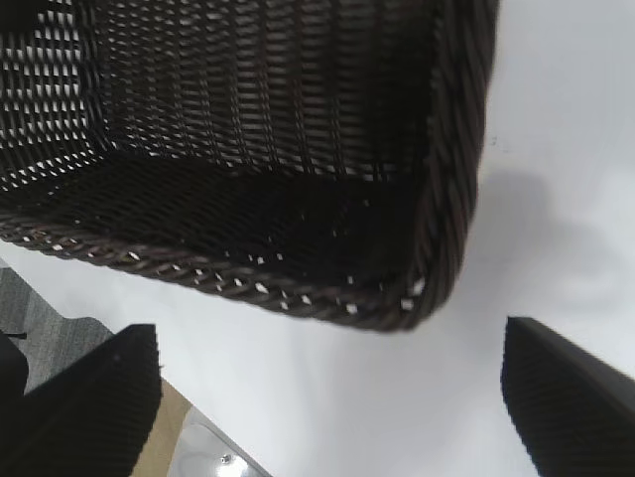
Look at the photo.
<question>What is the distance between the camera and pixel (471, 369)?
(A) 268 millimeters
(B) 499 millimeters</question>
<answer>(A)</answer>
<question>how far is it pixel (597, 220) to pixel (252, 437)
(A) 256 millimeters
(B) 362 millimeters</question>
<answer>(A)</answer>
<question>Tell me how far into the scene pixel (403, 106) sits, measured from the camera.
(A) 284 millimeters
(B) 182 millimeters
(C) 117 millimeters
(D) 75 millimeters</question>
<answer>(A)</answer>
